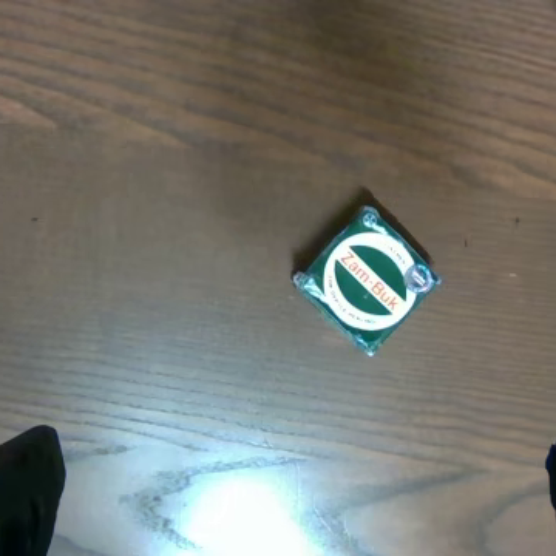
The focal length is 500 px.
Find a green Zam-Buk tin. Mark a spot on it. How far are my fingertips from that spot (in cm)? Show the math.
Where the fingertips would meet: at (299, 456), depth ≈ 9.5 cm
Green Zam-Buk tin: at (369, 278), depth ≈ 29.1 cm
Ahead = object depth − fingertip depth = 29.1 − 9.5 = 19.6 cm
Right of the fingertips ≈ 3.9 cm
Down from the fingertips ≈ -3.4 cm
Straight-line distance = √(ahead² + right² + down²) = √(19.6² + 3.9² + (-3.4)²) = 20.3 cm
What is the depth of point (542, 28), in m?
0.33
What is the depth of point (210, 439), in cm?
30.3
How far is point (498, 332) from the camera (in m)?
0.33
